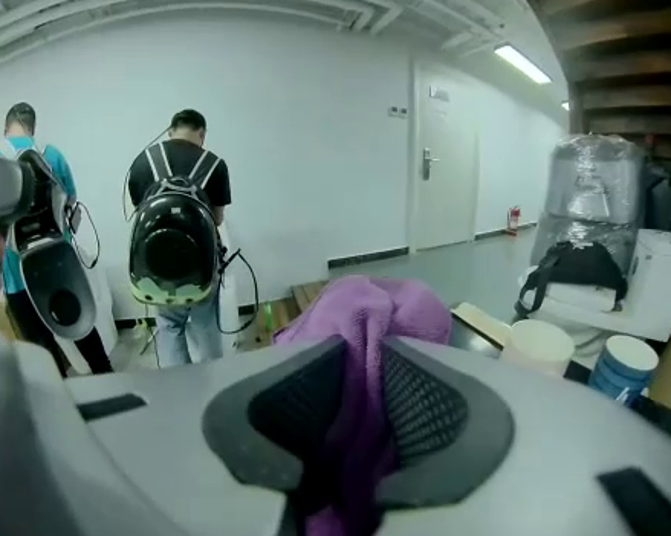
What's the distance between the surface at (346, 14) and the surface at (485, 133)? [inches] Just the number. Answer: 85
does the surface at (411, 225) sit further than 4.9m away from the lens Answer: no
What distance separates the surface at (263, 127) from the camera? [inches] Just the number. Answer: 61
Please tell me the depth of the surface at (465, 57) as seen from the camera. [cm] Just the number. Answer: 176
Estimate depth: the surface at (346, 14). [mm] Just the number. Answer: 1210
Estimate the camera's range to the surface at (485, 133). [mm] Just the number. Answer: 2213
